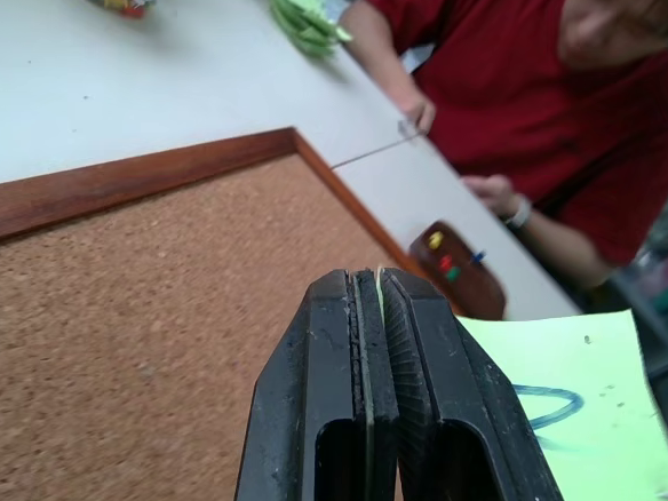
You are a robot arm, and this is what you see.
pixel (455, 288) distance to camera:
29.6 cm
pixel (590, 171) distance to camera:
76.5 cm
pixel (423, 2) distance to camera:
74.8 cm
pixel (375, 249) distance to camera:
28.5 cm
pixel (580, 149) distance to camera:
74.6 cm
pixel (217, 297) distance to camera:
17.2 cm
